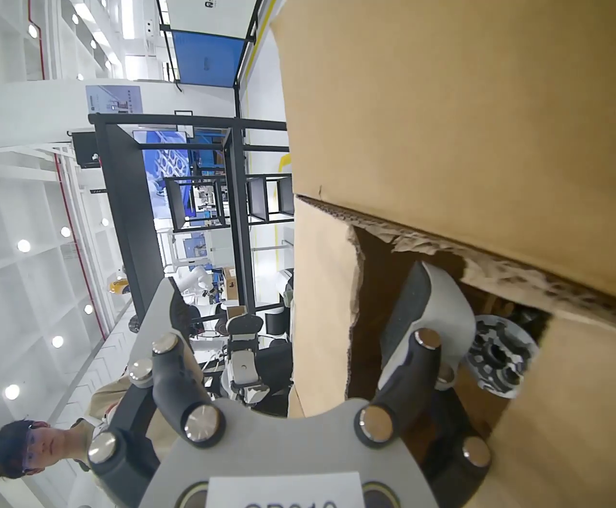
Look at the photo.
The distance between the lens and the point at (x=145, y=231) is 750 mm.
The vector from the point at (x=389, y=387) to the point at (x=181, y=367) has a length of 62 mm.
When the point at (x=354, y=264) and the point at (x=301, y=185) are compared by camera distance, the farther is the point at (x=301, y=185).
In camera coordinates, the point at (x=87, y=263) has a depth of 4241 mm.
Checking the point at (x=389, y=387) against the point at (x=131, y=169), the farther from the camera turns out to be the point at (x=131, y=169).
